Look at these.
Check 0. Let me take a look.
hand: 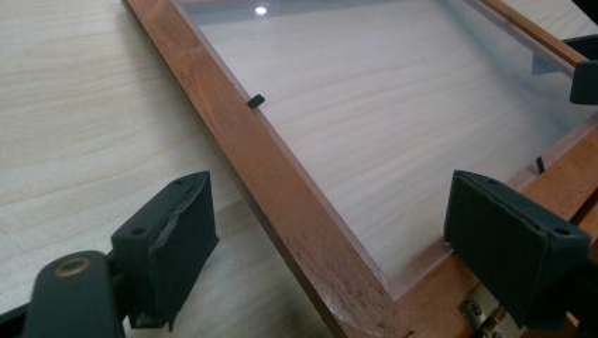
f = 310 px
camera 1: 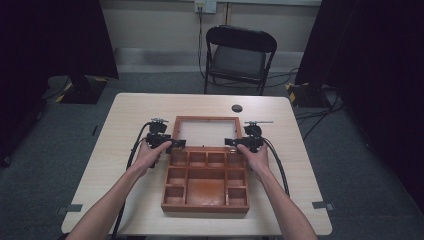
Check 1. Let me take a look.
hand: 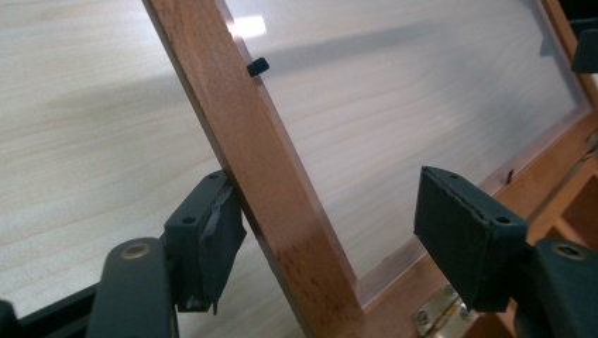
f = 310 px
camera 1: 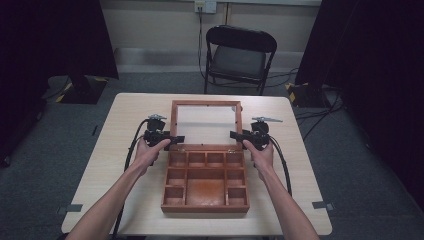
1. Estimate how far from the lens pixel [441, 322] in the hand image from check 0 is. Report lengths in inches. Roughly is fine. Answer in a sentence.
The scene depth at pixel [441, 322] in the hand image from check 0 is 3 in.
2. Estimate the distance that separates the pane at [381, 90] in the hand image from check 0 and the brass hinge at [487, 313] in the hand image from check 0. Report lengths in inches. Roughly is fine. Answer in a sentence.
A string stretched from the pane at [381, 90] in the hand image from check 0 to the brass hinge at [487, 313] in the hand image from check 0 would measure 6 in.
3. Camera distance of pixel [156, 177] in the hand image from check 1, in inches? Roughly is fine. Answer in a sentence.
The picture puts pixel [156, 177] in the hand image from check 1 at a depth of 6 in.
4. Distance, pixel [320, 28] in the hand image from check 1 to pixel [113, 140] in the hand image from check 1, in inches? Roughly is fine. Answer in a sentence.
Measured point to point, pixel [320, 28] in the hand image from check 1 and pixel [113, 140] in the hand image from check 1 are 7 in apart.
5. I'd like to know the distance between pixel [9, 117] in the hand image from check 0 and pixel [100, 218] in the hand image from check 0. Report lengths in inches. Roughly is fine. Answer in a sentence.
As the crow flies, pixel [9, 117] in the hand image from check 0 to pixel [100, 218] in the hand image from check 0 is 2 in.
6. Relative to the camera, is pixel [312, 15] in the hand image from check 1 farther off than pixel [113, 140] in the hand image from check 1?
yes
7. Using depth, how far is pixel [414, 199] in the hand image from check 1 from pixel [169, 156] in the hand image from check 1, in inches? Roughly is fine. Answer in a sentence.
Measured in 3D, the distance from pixel [414, 199] in the hand image from check 1 to pixel [169, 156] in the hand image from check 1 is 6 in.
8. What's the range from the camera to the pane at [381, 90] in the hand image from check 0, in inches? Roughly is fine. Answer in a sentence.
The distance between the lens and the pane at [381, 90] in the hand image from check 0 is 7 in.
